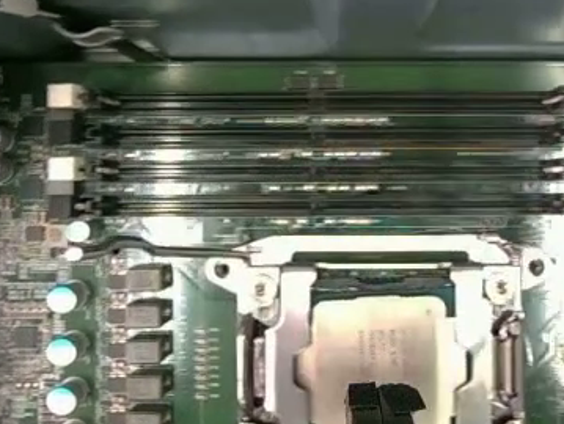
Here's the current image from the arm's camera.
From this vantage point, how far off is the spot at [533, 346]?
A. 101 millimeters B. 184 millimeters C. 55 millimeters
B
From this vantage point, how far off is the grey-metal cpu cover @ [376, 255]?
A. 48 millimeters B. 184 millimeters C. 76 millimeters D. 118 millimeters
B
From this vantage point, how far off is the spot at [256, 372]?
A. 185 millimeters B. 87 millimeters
A
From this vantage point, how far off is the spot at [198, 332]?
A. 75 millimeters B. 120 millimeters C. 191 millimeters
C
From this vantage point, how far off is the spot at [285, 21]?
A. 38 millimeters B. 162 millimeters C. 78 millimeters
B
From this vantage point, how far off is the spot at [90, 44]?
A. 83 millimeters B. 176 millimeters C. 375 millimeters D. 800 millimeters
B
